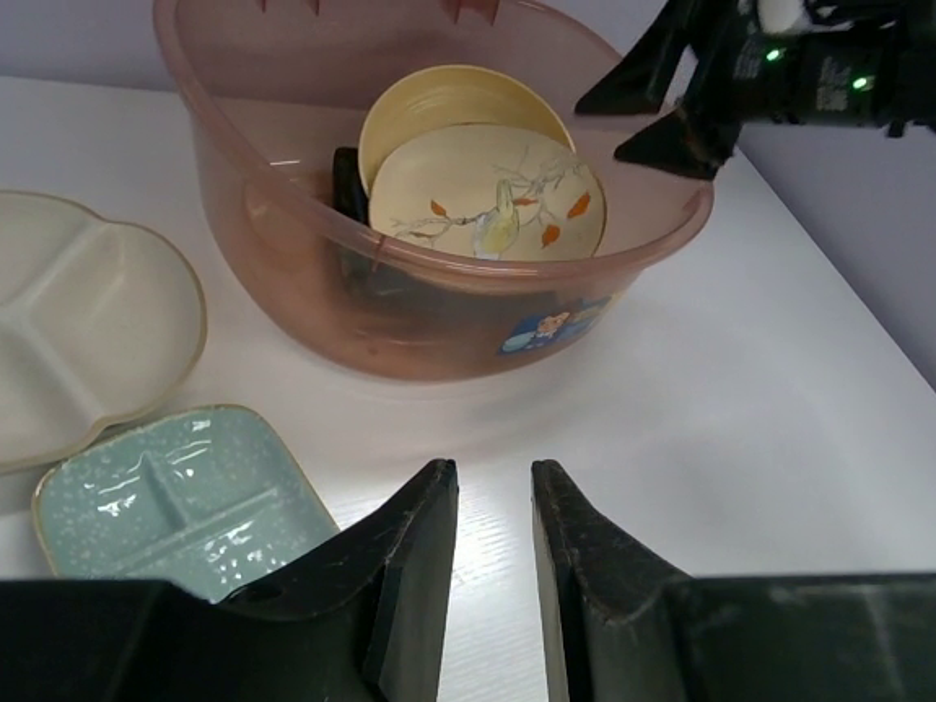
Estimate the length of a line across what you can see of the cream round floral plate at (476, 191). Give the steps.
True span ≈ 19.1 cm
Edge pixels: (378, 173), (605, 211)
Span in the image = √((605 - 378)² + (211 - 173)²) = 230 px
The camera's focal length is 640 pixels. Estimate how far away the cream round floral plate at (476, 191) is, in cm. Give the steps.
Depth = focal length × true span / span in the image = 640 × 19.1 / 230 = 53.1 cm
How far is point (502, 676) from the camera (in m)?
0.396
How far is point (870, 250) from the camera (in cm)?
83.6
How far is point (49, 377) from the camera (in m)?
0.372
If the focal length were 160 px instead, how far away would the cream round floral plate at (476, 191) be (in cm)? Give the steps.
Depth = focal length × true span / span in the image = 160 × 19.1 / 230 = 13.3 cm
